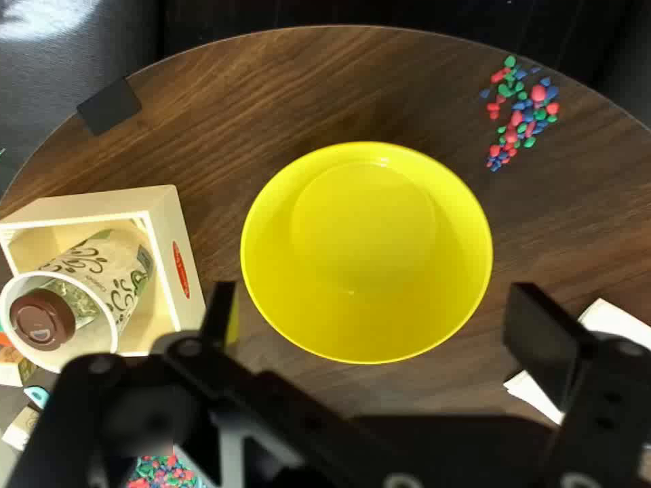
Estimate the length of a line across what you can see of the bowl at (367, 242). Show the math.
Real size ≈ 17.3 cm
Edges: (241, 252), (491, 252)
Size in the image = 491 − 241 = 250 px
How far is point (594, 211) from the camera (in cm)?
37.8
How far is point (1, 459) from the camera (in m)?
1.46
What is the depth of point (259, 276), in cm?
38.2
